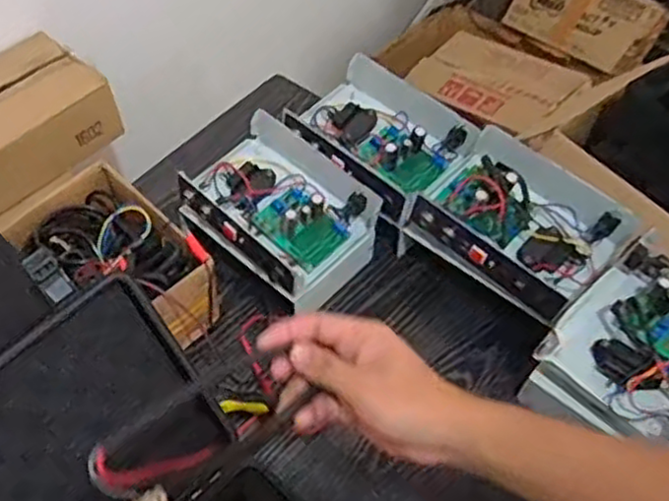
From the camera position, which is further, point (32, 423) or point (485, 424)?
point (32, 423)

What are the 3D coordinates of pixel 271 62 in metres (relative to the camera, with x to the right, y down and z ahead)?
(-0.194, -0.545, 2.060)

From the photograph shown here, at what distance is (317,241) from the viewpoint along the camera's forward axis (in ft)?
2.776

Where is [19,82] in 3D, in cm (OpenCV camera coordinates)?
(-50.7, -27.0, 106.9)

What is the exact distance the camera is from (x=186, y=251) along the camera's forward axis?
2.491ft

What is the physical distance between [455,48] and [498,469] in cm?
145.2

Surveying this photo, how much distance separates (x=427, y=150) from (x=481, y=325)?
23.3cm

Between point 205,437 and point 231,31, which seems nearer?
point 205,437

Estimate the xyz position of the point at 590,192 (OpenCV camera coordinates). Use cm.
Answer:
(27.9, -6.3, 84.2)

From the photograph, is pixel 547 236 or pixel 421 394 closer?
pixel 421 394

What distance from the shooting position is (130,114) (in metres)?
2.079

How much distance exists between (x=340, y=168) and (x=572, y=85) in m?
0.987

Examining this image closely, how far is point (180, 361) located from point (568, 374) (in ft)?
1.299

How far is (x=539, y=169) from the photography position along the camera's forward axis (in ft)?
2.834

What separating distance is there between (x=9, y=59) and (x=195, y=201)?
542 mm

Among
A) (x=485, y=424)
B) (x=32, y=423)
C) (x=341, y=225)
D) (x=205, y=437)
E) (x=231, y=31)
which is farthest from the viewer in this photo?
(x=231, y=31)

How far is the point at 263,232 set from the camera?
2.730ft

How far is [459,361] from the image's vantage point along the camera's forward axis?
2.788 ft

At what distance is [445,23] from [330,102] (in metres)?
1.131

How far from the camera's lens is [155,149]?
2.138 metres

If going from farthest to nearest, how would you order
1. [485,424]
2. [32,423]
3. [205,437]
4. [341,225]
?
[341,225] → [205,437] → [32,423] → [485,424]

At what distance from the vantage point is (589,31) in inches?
72.82

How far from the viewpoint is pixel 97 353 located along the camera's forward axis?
1.911 feet
